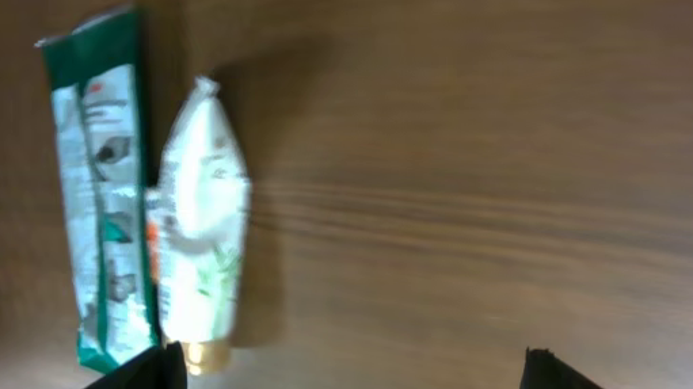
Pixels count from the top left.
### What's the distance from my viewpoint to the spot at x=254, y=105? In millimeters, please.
321

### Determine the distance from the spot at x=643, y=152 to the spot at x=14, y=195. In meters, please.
0.543

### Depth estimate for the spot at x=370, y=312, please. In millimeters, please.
294

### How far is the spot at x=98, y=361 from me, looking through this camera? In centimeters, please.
38.4

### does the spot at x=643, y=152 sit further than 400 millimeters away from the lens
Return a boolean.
false

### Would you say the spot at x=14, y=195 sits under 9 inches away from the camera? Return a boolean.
false

